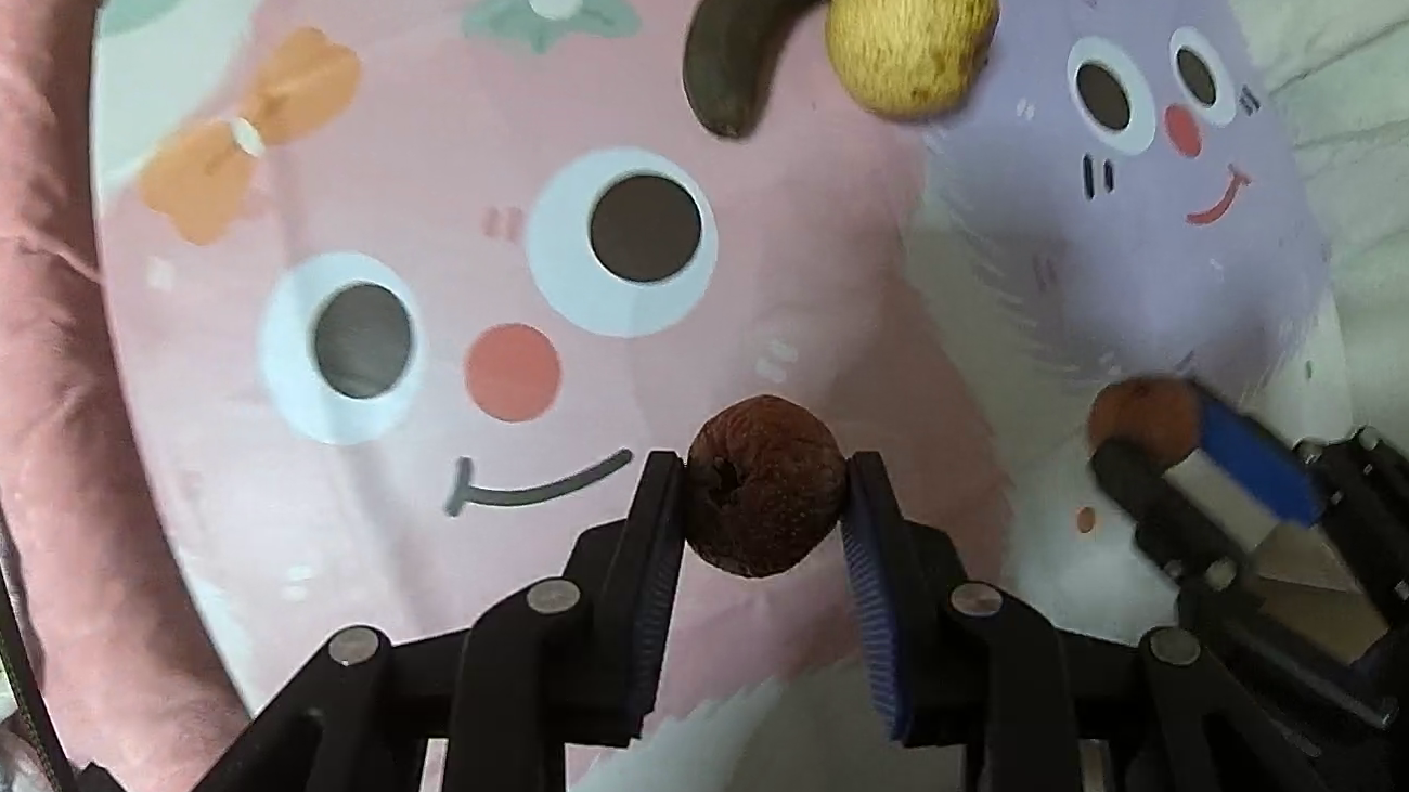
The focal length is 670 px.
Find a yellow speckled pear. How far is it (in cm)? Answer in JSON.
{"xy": [910, 21], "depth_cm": 20.9}
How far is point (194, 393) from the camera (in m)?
0.187
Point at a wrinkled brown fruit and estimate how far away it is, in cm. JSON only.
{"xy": [766, 497], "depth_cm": 10.9}
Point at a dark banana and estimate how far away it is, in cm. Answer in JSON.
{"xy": [757, 26], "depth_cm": 23.2}
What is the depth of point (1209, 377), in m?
0.300
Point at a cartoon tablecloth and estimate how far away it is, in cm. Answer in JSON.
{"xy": [431, 178], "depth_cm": 22.0}
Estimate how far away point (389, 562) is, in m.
0.200
